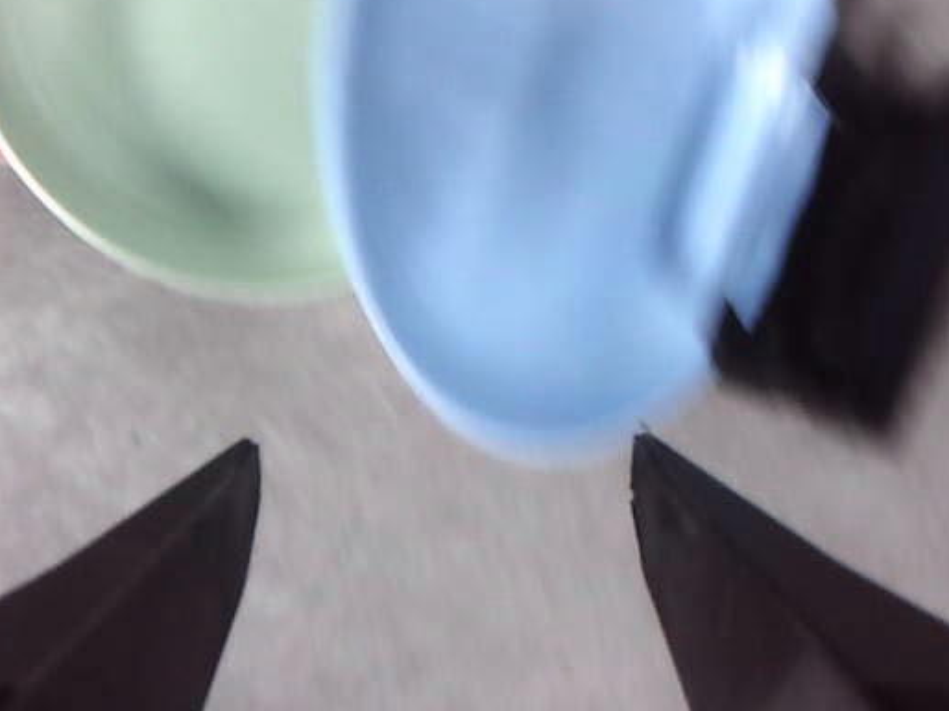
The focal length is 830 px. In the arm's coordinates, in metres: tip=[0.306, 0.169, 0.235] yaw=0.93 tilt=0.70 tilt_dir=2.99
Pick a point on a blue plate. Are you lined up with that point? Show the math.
Blue plate: pixel (580, 19)
Spot straight below the gripper: (641, 467)
Error right in the picture ≈ 0.001 m
Error up in the picture ≈ 0.131 m
Picture right, in the arm's axes = (cos(yaw), sin(yaw)) = (cos(0.93), sin(0.93)) = (0.598, 0.802)
Picture up, in the arm's axes = (-sin(yaw), cos(yaw)) = (-0.802, 0.598)
Move = error right * picture right + error up * picture up = 0.001 * (0.598, 0.802) + 0.131 * (-0.802, 0.598) = (-0.104, 0.079) m
Goal = tip + move = (0.306, 0.169) + (-0.104, 0.079) = (0.202, 0.248) m
Length of the move = sqrt((-0.104)^2 + 0.079^2) = 0.131 m
Lined up (within 0.02 m)? 0.131 >= 0.02, so no
